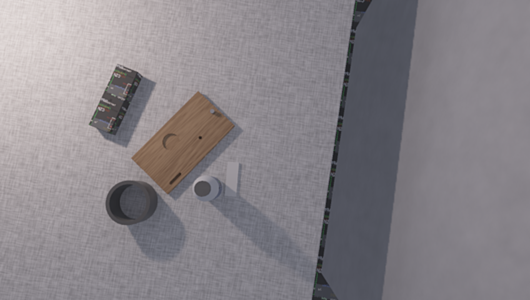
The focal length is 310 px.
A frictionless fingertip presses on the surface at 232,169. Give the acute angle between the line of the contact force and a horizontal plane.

90°

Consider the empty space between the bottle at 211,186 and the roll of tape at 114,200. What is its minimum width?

9.5 centimetres

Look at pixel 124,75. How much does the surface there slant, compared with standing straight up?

90°

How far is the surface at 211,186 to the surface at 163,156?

15.8 centimetres

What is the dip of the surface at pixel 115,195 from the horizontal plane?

90°

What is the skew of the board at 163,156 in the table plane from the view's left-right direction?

46°

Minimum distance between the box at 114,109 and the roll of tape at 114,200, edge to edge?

11.1 centimetres

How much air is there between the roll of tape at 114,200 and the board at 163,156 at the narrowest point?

1.4 centimetres

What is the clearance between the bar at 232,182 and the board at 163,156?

4.4 centimetres

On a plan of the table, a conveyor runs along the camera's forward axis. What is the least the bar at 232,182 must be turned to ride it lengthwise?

5°

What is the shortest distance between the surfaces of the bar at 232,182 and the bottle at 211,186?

0.5 centimetres

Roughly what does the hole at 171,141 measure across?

3.8 centimetres

